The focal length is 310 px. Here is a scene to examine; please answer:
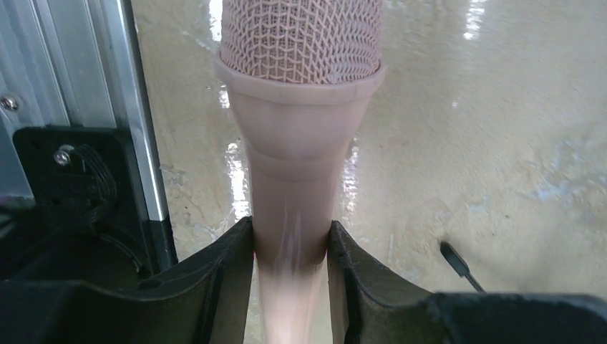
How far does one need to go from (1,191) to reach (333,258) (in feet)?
0.79

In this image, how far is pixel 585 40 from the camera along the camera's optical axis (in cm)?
16.1

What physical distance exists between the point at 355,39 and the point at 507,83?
0.14 m

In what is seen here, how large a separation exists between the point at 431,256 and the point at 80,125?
0.25 metres

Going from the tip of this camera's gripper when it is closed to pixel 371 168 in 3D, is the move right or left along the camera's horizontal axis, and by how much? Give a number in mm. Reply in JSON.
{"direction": "right", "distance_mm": 48}

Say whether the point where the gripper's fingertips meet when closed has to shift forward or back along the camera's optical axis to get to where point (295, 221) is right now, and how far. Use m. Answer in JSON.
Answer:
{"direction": "back", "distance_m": 0.039}

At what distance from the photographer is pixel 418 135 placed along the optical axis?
186 millimetres

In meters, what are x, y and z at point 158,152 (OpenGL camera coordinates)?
(-0.097, 0.014, -0.198)

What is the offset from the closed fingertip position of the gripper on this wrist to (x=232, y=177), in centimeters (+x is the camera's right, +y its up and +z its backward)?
(-4.2, 2.2, -5.5)

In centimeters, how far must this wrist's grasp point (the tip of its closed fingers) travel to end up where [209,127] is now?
8.6

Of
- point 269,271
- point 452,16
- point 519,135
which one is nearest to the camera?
point 269,271

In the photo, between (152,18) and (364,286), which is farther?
(152,18)

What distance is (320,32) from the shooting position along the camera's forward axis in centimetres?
6.6

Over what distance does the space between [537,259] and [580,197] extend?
52 millimetres

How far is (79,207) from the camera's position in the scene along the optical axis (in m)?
0.21

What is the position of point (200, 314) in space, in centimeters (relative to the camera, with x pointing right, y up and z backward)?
(-2.4, -3.0, -6.7)

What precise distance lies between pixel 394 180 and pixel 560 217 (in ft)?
0.38

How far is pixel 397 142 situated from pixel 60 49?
20.2 cm

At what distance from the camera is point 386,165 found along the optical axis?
0.20 metres

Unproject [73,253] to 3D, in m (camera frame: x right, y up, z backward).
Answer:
(-0.148, -0.049, -0.191)

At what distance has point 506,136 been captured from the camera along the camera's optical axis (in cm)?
18.3

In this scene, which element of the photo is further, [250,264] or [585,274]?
[585,274]

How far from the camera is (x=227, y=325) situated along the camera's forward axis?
0.300 ft

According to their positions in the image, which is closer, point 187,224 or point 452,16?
point 452,16

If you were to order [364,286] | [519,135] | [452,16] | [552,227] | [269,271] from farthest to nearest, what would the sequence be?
[552,227]
[519,135]
[452,16]
[269,271]
[364,286]

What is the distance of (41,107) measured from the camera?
18.5 cm

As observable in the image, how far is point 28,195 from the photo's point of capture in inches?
8.17
